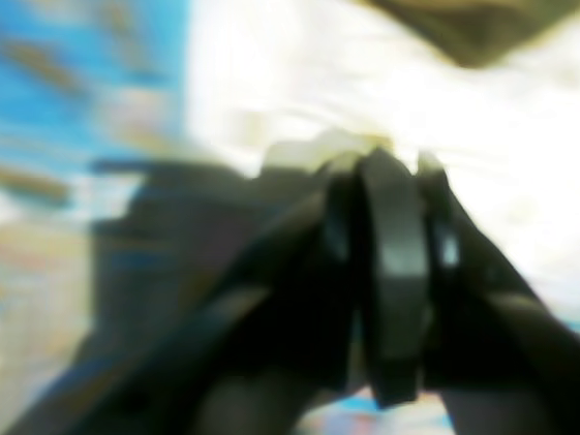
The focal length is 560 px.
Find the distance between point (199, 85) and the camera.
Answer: 4.4 in
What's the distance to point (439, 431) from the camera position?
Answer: 5.2 in
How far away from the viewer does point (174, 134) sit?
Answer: 4.4 in
